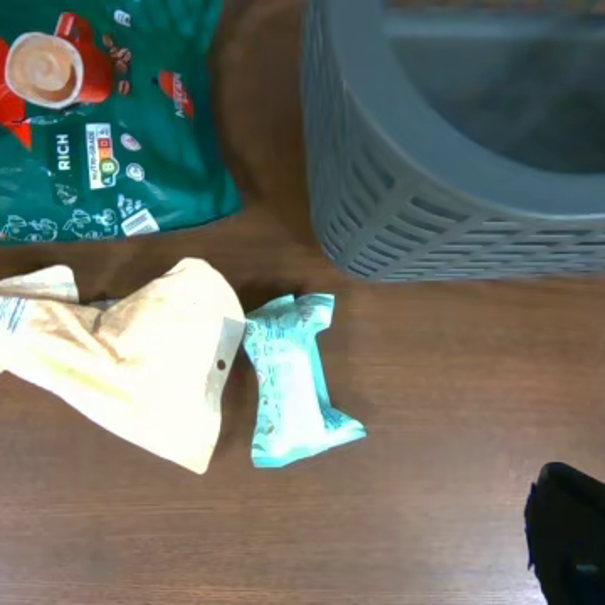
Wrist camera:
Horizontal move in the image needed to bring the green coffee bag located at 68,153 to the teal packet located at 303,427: right.
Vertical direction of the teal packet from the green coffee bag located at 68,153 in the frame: down
